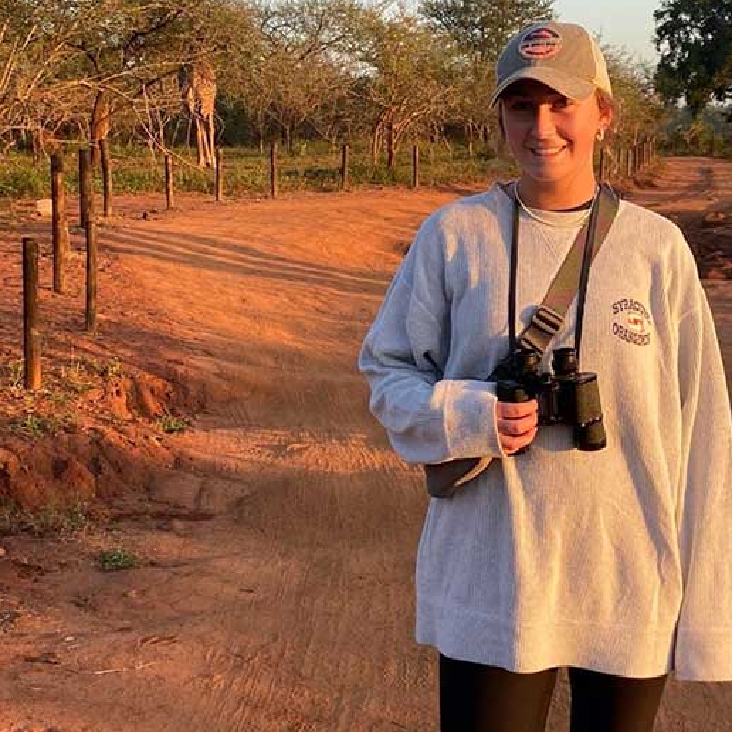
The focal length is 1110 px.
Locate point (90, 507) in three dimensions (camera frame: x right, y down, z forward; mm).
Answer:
(-1391, 720, 5702)

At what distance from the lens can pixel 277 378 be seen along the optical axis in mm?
8857

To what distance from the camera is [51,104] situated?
40.1ft

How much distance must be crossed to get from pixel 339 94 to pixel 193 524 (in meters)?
29.7

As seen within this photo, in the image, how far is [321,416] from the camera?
7.89 meters

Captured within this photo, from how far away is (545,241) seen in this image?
5.93ft

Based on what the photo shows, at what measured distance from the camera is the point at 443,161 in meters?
34.6

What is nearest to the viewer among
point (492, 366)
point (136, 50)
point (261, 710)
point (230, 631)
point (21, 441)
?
point (492, 366)

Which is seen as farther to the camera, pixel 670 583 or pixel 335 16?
pixel 335 16

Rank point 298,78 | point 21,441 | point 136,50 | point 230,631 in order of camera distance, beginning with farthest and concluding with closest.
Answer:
point 298,78 > point 136,50 > point 21,441 > point 230,631

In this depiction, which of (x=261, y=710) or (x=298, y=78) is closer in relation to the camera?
(x=261, y=710)

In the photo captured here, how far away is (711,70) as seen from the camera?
4419cm

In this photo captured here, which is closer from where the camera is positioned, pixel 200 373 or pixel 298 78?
pixel 200 373

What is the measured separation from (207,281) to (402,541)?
6.96 metres

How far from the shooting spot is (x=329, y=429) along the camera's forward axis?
296 inches

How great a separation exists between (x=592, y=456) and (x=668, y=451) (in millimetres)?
160

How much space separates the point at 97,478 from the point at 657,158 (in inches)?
1681

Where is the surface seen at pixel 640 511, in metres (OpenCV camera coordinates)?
(0.45, 0.24, 1.79)

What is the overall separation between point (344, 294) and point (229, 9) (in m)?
15.2

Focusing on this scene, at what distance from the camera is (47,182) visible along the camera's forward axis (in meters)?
19.6

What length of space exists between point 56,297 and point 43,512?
4366 millimetres

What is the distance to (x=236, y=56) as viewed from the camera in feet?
91.9

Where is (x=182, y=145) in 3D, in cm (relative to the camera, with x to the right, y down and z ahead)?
(-532, -638, 3384)
